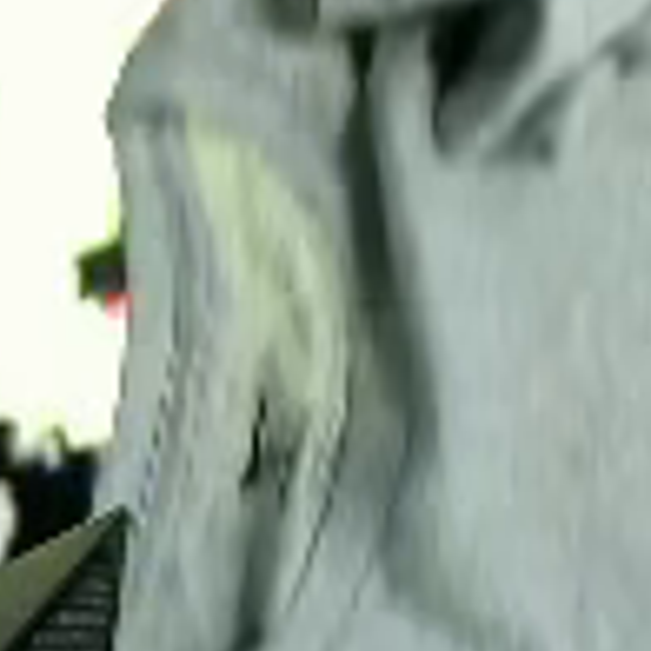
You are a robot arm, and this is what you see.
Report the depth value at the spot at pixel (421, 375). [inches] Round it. 16 in, roughly.
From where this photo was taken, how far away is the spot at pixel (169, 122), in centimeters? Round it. Depth: 37 cm.
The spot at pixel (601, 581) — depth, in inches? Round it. It's 17 in away.
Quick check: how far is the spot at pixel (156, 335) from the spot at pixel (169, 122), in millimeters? Somewhere around 49 mm.
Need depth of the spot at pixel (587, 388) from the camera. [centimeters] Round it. The depth is 42 cm.
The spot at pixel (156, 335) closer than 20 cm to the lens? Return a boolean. False
